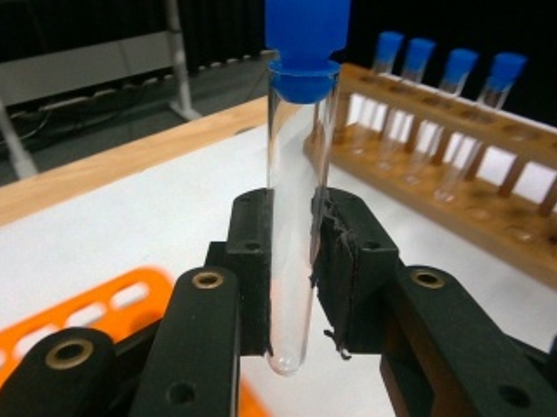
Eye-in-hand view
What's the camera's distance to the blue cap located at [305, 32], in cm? 5.7 cm
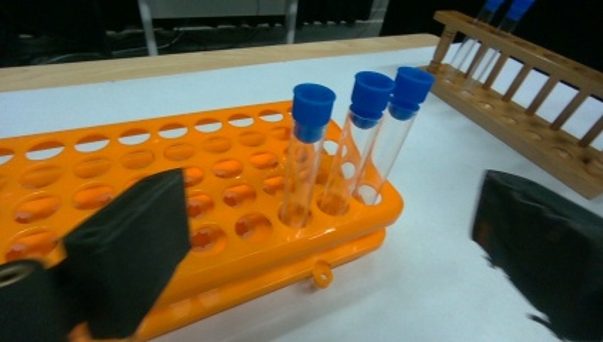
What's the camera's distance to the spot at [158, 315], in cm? 13.9 cm
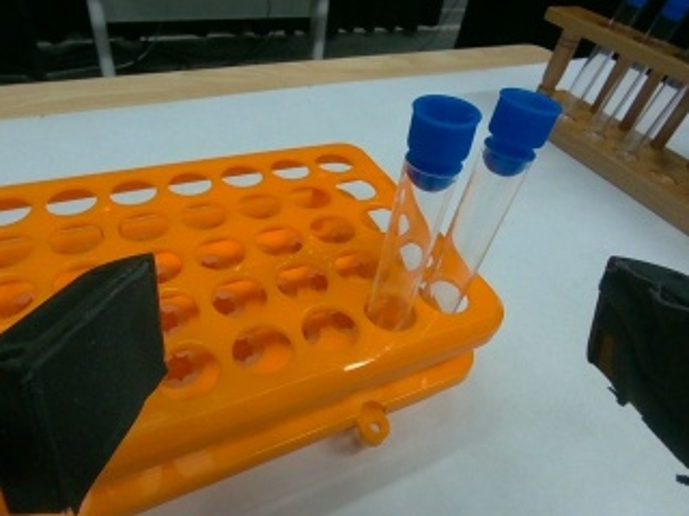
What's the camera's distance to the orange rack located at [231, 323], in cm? 14.5 cm
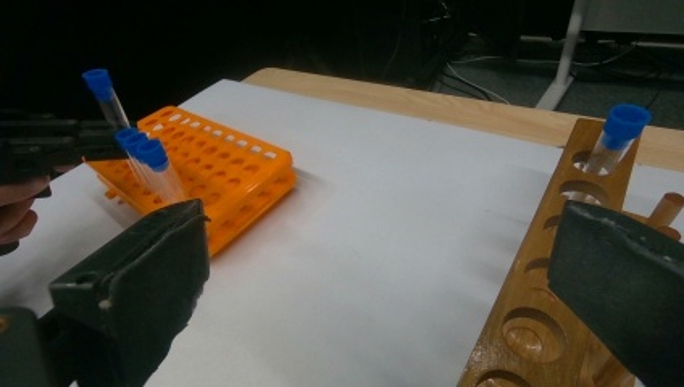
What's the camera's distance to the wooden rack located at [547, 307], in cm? 14.5 cm
